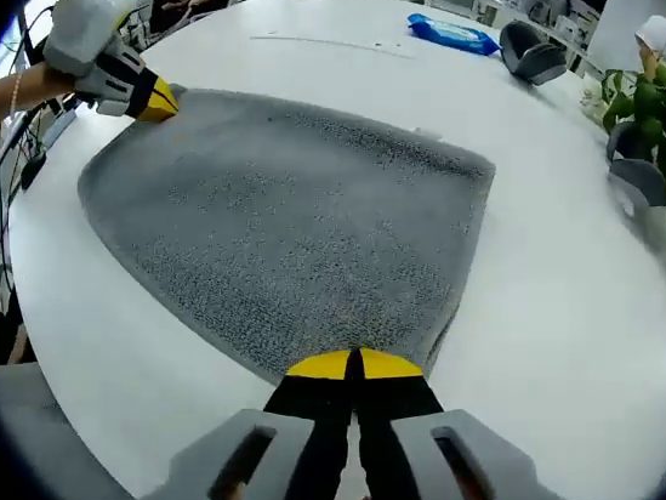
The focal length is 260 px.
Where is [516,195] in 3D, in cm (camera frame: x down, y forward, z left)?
(-4.3, 17.1, -15.2)

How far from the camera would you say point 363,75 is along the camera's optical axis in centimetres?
24.3

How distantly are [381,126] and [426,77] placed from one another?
0.173 m

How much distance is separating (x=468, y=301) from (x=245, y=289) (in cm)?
12.8

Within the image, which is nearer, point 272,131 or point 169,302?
point 169,302

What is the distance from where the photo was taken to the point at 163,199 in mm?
158

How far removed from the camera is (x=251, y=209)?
15.1 cm

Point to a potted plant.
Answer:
(661,111)

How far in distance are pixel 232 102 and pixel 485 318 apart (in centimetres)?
26.8

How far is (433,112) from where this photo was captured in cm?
21.4

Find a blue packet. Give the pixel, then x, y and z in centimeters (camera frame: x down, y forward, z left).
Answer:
(456, 35), at (-38.9, 30.3, -22.1)

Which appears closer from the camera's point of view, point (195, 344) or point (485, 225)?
point (195, 344)

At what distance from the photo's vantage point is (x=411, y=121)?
204mm

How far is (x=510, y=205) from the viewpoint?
16.6 centimetres

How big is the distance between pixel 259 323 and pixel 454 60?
43.3cm

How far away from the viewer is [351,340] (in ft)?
0.386

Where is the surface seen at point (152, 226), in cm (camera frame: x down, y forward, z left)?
(-1.5, 14.9, 12.9)

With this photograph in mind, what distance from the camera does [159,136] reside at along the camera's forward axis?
7.43 inches

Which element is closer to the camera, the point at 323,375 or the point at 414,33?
the point at 323,375

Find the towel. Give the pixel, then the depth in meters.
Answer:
(297, 208), 0.150 meters
